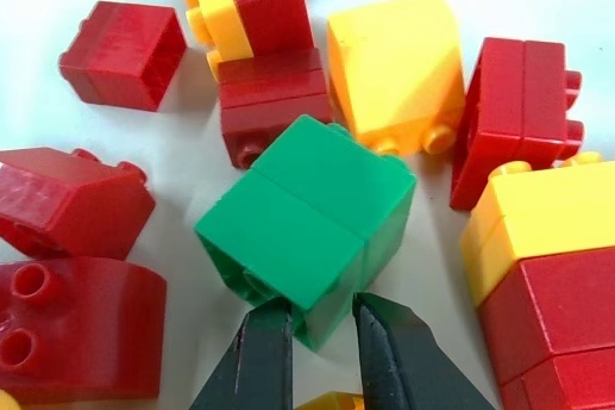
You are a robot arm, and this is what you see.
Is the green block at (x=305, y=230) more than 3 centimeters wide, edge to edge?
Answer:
yes
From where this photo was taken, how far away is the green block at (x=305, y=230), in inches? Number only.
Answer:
3.9
